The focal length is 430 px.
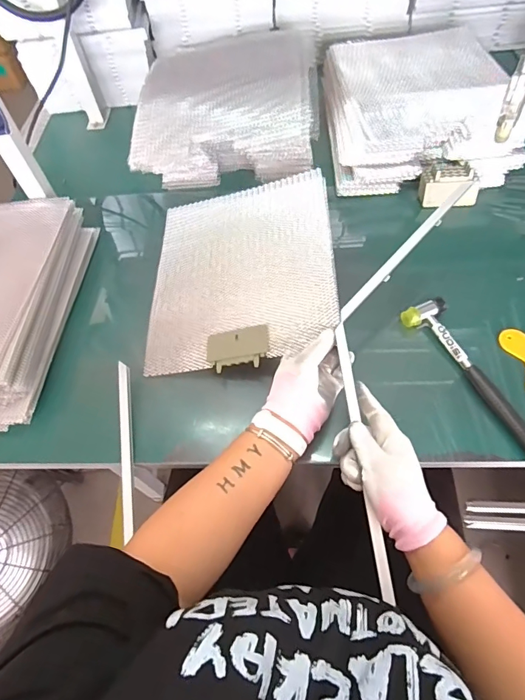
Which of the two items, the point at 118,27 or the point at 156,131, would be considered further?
the point at 118,27

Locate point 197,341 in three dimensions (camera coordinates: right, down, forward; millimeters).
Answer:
(-90, -11, 588)

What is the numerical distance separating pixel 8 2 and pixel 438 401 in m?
1.218

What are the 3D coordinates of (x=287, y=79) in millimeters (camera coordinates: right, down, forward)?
(39, -432, 680)

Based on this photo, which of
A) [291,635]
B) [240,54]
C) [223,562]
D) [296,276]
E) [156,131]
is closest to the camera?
[291,635]

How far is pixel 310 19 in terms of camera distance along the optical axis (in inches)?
34.89

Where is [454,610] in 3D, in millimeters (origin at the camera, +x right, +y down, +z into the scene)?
(172, 233, 381)

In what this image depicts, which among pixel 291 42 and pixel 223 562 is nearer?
pixel 223 562

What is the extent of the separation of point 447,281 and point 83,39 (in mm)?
945

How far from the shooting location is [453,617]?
1.248 feet

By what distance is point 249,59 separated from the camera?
2.446ft

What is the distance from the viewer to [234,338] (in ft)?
1.862

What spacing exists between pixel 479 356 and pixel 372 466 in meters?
0.772

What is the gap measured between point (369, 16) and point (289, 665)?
1112mm

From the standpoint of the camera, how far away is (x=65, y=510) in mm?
1094

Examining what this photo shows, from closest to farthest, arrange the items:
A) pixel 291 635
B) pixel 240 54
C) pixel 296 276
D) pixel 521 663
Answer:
pixel 291 635
pixel 521 663
pixel 296 276
pixel 240 54

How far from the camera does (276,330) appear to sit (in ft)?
1.826

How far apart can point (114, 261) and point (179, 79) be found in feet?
1.997

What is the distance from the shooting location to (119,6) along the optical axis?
30.88 inches

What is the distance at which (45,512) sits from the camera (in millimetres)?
1044

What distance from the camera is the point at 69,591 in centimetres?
35.1

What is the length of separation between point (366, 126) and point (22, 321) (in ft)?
1.929
